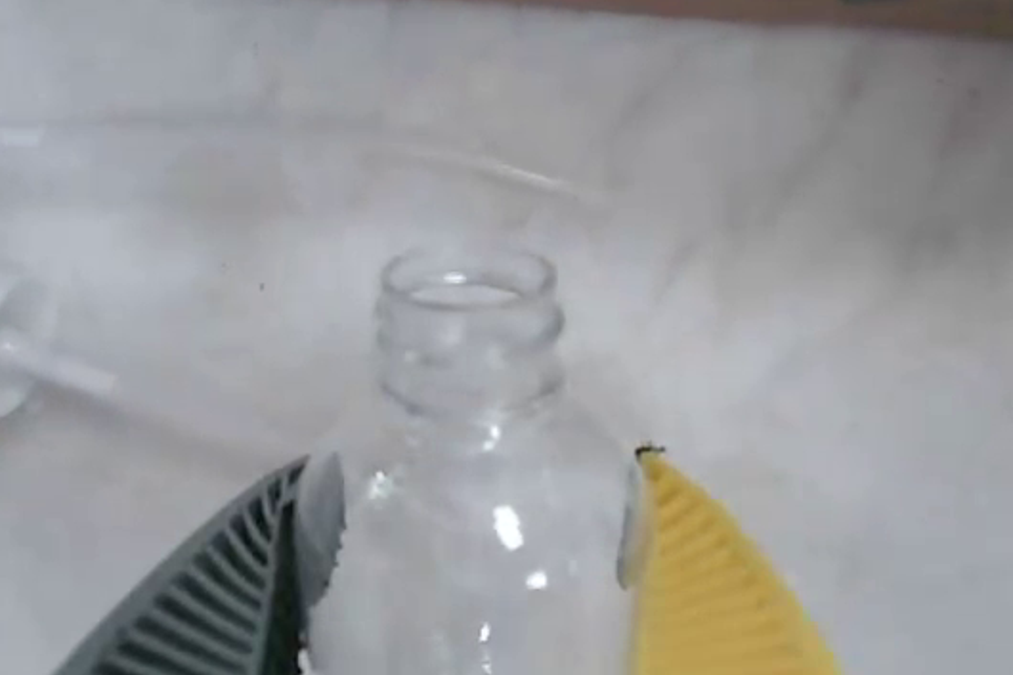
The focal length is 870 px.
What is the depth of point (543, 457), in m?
0.13
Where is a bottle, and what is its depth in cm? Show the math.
Pixel: (467, 528)
Endpoints: (297, 527), (637, 527)
Span in pixels = 637 - 297 = 340 px
Physical span ≈ 5.1 cm
Depth = focal length · physical span / span in pixels = 870 · 5.1 / 340 = 13.1 cm
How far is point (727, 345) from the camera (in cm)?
14.0
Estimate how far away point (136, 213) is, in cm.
13.8
